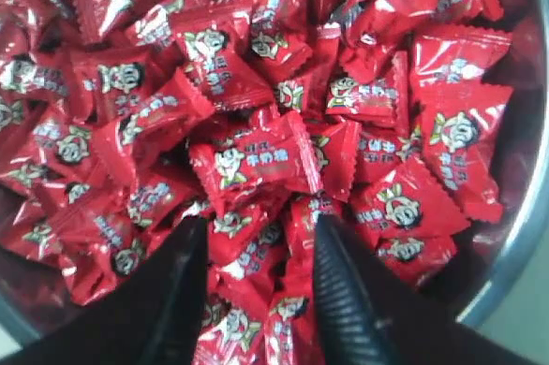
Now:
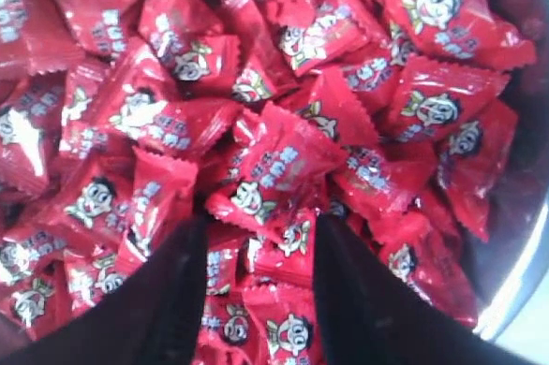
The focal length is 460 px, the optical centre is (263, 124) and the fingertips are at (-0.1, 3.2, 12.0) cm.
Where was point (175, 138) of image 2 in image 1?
[216, 81]
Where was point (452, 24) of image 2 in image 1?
[459, 152]
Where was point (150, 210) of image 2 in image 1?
[158, 111]
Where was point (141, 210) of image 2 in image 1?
[152, 107]
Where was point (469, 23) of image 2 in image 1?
[471, 160]
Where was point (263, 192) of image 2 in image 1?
[243, 165]
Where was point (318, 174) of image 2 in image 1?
[289, 186]
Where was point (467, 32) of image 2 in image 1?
[465, 166]
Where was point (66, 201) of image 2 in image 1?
[104, 61]
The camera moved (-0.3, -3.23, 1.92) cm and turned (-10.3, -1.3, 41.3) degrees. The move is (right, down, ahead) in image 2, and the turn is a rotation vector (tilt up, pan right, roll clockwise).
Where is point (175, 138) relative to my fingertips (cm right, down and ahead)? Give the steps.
Same point in image 1: (216, 81)
Lens distortion: small
Corrected for the turn = (216, 81) rotated by (10.3, 1.3, -41.3) degrees = (179, 42)
Shift in y = 42 - 138 = -96 px
Pixels from centre = 42 - 124 = -82 px
Depth = (focal length * move down - pixels from centre * move ahead) / shift = (460 * (-3.23) - (-82) * 1.92) / (-96) = (-1485.8 - (-157.44)) / (-96) = -1328.36 / (-96) = 13.8 cm
Right of the camera = (x - centre x) * depth / focal length = (175 - 263) * 13.8 / 460 = -2.6 cm
Down from the camera = (y - centre y) * depth / focal length = (138 - 124) * 13.8 / 460 = 0.4 cm
Offset = (right, down, depth) - fingertips = (-2.6, 0.4, 13.8) - (-0.1, 3.2, 12.0) = (-2.5, -2.8, 1.8) cm
If I closed now, would that point be between the fingertips? no
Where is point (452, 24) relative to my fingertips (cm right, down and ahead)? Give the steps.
Same point in image 1: (459, 152)
Lens distortion: small
Corrected for the turn = (459, 152) rotated by (10.3, 1.3, -41.3) degrees = (416, -71)
Shift in y = -71 - 24 = -95 px
Pixels from centre = -71 - 124 = -195 px
Depth = (focal length * move down - pixels from centre * move ahead) / shift = (460 * (-3.23) - (-195) * 1.92) / (-95) = (-1485.8 - (-374.4)) / (-95) = -1111.4 / (-95) = 11.7 cm
Right of the camera = (x - centre x) * depth / focal length = (452 - 263) * 11.7 / 460 = 4.8 cm
Down from the camera = (y - centre y) * depth / focal length = (24 - 124) * 11.7 / 460 = -2.5 cm
Offset = (right, down, depth) - fingertips = (4.8, -2.5, 11.7) - (-0.1, 3.2, 12.0) = (4.9, -5.7, -0.3) cm
If I closed now, would that point be between the fingertips? no
